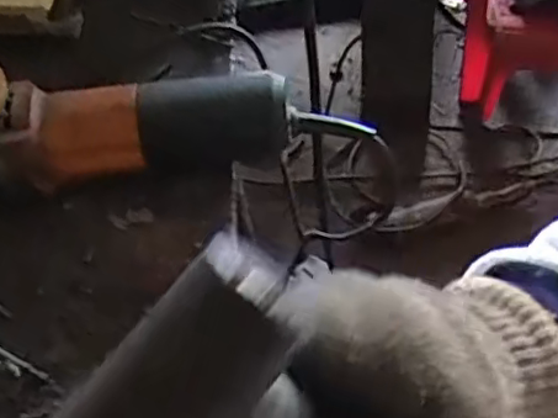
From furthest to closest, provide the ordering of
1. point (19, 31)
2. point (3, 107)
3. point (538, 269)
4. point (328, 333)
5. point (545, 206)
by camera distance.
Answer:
point (545, 206) → point (19, 31) → point (3, 107) → point (538, 269) → point (328, 333)

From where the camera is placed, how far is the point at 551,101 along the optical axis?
1584 mm

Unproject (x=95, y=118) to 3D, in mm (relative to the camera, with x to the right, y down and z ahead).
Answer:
(-123, -60, 497)

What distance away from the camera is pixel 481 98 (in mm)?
1605

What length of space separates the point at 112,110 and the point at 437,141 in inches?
48.35

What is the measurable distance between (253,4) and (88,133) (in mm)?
1440

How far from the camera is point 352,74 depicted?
1.731m

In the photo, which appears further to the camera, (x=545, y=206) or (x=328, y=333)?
(x=545, y=206)

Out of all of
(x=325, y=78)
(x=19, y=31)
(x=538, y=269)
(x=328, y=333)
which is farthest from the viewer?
(x=325, y=78)

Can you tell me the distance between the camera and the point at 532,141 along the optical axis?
1.618m

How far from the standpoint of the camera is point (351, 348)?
0.687 feet

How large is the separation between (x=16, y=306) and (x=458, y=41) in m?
1.453

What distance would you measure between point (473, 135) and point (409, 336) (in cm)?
148.8

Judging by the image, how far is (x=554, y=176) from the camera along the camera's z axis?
5.067 feet

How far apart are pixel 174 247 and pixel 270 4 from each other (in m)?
1.421

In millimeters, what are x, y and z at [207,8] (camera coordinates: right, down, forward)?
(-60, -167, 619)

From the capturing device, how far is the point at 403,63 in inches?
62.09

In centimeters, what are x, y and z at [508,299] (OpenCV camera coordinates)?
(8.7, 3.4, 28.2)

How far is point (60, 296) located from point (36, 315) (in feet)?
0.066

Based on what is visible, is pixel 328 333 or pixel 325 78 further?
pixel 325 78

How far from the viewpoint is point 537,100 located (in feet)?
5.194

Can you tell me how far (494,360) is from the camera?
250mm

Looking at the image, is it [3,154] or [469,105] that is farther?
[469,105]
